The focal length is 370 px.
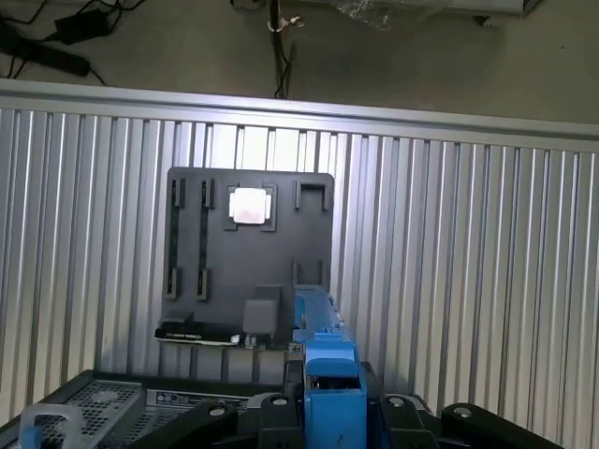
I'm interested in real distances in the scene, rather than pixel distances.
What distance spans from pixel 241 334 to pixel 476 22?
4.860 feet

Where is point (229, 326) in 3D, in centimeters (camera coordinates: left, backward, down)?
(8.2, -43.8, 11.7)

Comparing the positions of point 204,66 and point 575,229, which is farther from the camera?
point 204,66

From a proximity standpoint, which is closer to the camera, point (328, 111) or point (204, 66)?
point (328, 111)

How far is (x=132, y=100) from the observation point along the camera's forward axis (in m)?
0.46

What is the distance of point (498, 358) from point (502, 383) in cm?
3.2

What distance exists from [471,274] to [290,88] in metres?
1.04

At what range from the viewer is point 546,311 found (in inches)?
18.59

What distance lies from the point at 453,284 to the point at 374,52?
1115 millimetres

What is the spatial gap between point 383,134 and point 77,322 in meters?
0.45

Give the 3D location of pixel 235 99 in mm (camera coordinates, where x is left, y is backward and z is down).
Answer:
(80, -463, -163)

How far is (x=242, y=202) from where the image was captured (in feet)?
1.44

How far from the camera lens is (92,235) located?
1.501 feet

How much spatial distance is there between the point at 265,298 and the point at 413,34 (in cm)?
134.4

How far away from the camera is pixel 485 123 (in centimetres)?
47.4

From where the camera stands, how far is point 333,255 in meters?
0.47

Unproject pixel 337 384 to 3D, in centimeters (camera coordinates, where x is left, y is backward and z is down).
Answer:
(-1.3, -12.6, 5.3)

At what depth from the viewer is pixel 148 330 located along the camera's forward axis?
456 millimetres

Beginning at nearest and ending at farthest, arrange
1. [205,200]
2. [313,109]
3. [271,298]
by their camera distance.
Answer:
[271,298]
[205,200]
[313,109]

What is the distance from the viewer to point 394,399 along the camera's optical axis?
112 mm

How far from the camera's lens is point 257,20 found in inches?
51.49

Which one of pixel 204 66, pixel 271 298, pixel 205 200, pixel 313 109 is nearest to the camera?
pixel 271 298

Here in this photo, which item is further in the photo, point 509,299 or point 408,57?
point 408,57
